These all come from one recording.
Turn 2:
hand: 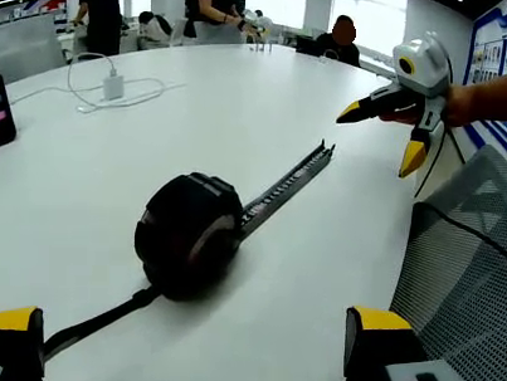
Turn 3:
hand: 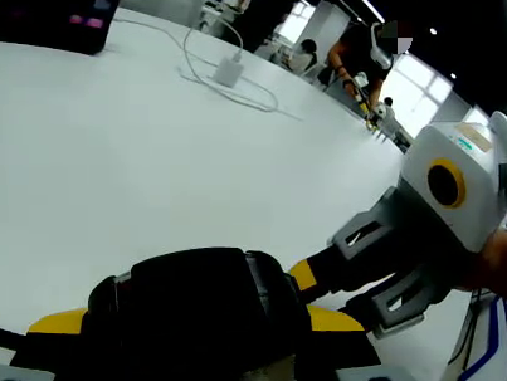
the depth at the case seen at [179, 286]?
I'd estimate 2.9 inches.
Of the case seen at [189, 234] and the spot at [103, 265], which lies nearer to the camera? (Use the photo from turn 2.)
The case seen at [189, 234] is closest.
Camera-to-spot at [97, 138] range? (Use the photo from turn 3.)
8.0 inches from the camera.
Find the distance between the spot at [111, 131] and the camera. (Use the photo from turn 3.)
I'd say 8.7 inches.
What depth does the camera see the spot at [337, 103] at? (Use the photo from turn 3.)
Roughly 50.5 inches from the viewpoint.
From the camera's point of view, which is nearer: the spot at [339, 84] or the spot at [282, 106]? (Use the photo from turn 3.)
Closer: the spot at [282, 106]
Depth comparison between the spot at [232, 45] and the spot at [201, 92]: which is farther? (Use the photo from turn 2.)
It would be the spot at [232, 45].
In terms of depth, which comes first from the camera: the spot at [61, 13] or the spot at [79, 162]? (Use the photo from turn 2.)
The spot at [79, 162] sits closer.
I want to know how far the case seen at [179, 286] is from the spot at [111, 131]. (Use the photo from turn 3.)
Just about 8.0 inches.
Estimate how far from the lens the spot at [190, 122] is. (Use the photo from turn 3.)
It's about 12.3 inches away.
